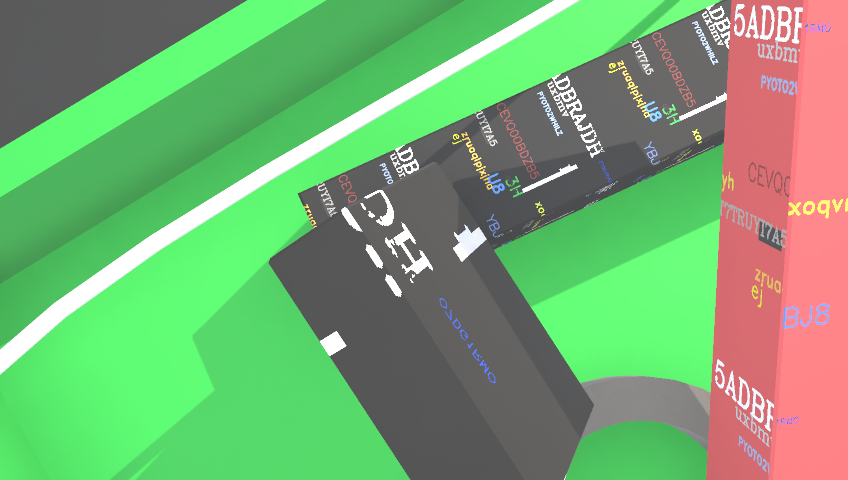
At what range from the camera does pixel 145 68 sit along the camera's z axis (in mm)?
284

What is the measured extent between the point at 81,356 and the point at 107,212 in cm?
5.3

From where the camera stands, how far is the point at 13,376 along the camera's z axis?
0.344 meters

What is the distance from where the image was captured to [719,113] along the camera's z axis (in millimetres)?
309

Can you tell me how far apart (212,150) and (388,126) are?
6.5 cm

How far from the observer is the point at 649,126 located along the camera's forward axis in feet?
1.011

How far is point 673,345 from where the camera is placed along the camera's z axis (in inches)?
13.56

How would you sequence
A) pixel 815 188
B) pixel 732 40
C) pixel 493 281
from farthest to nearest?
pixel 493 281
pixel 732 40
pixel 815 188

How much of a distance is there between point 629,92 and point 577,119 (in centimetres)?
1.9

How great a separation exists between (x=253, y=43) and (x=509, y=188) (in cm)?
9.1

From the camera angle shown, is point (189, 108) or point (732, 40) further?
point (189, 108)

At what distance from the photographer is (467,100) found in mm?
356

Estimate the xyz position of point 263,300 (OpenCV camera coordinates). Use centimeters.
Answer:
(-5.8, 2.2, 34.7)

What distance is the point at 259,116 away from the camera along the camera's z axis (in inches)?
13.62

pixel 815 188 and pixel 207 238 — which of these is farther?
pixel 207 238

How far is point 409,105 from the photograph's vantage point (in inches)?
14.01

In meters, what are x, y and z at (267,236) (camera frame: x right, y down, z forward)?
(-0.057, -0.001, 0.350)

